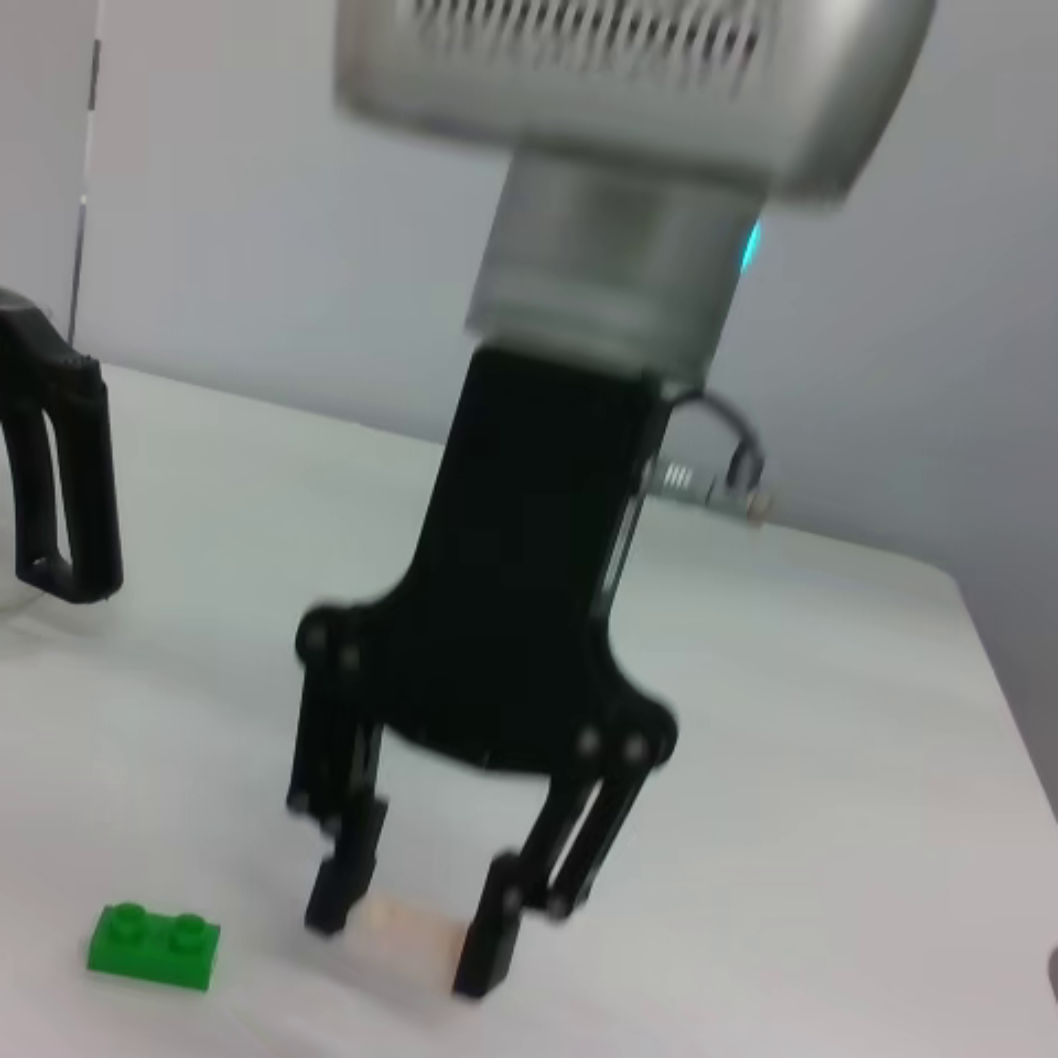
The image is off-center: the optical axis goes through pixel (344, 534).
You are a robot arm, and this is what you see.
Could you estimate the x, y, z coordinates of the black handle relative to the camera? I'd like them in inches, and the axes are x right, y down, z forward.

(-4.1, -2.2, 18.4)

